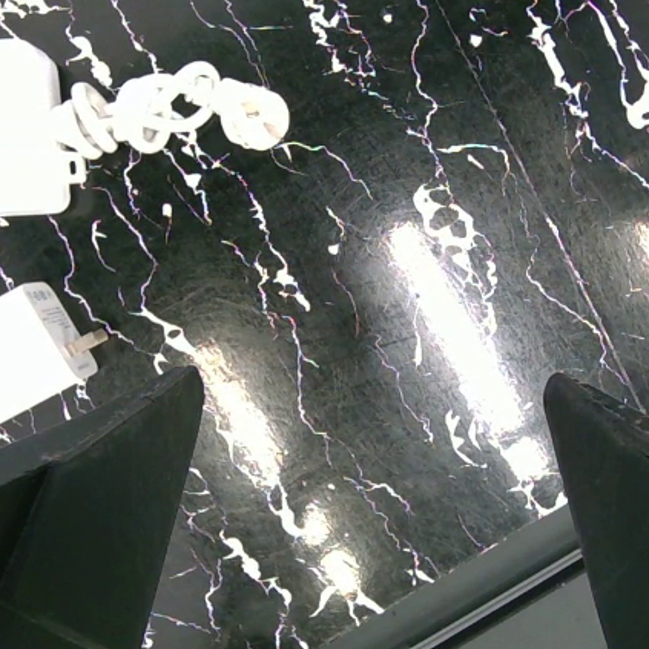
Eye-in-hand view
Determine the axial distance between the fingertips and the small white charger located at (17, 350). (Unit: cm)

Approximately 8.6 cm.

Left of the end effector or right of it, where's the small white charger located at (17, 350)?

Left.

